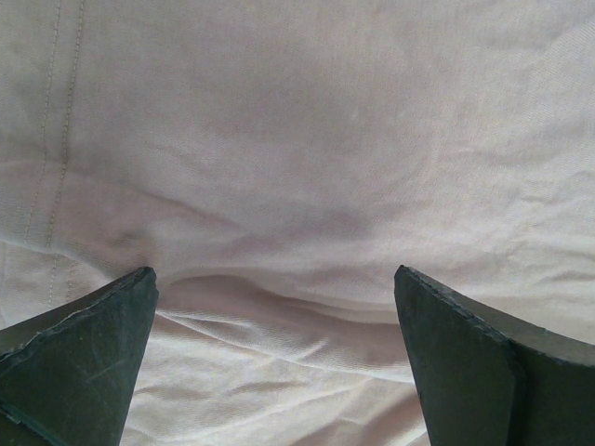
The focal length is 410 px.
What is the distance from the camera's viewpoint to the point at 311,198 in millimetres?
163

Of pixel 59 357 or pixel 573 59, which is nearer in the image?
pixel 59 357

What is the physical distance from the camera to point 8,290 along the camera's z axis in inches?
6.15

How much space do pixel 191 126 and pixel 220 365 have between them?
0.110 meters

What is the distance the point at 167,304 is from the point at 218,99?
0.287ft

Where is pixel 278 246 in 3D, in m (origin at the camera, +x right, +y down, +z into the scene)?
(-0.009, 0.010, 0.168)

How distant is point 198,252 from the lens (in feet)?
0.537

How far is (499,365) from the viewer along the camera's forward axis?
7.9cm

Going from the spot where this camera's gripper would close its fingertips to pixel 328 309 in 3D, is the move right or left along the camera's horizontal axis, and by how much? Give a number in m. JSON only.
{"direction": "right", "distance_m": 0.023}

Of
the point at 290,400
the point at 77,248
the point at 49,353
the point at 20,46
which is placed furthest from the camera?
the point at 290,400

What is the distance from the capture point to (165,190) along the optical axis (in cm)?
15.3

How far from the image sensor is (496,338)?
0.269ft

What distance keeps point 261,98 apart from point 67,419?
11.4 cm

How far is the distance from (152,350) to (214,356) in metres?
0.028

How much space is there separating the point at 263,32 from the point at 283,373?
0.148 meters

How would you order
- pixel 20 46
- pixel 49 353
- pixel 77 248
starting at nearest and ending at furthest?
pixel 49 353, pixel 20 46, pixel 77 248

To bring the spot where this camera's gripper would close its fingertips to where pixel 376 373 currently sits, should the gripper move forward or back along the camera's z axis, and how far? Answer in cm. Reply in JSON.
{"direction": "forward", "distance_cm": 4.3}

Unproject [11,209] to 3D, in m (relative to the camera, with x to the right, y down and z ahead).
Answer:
(-0.107, -0.005, 0.144)

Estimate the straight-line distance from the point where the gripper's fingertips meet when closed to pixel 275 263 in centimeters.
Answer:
2.3

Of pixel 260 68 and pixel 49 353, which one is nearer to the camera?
pixel 49 353

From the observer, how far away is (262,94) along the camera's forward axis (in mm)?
146

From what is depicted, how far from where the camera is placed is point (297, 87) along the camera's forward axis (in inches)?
5.80

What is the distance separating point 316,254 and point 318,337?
42mm

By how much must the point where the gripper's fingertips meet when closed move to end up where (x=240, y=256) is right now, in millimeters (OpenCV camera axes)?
(-15, -8, 19)

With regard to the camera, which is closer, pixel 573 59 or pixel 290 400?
pixel 573 59

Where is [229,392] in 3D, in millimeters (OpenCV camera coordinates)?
(-34, 83, 192)

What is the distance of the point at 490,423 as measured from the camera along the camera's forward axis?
0.083 metres
